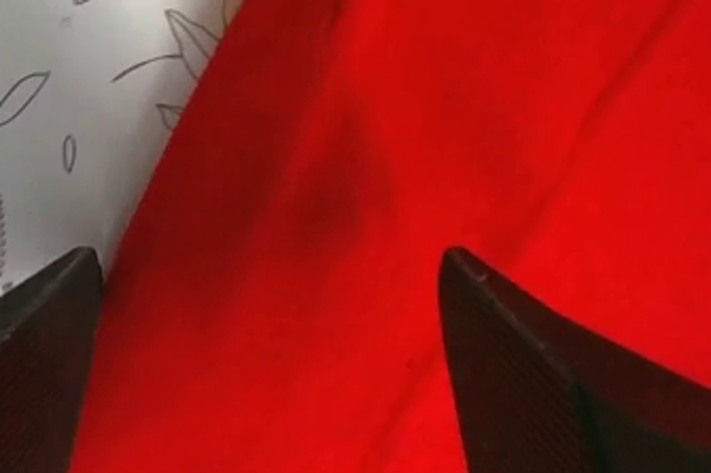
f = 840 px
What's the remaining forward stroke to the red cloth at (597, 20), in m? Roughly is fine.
I'd say 0.04 m.
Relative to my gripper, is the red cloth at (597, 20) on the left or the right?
Going by the photo, right.
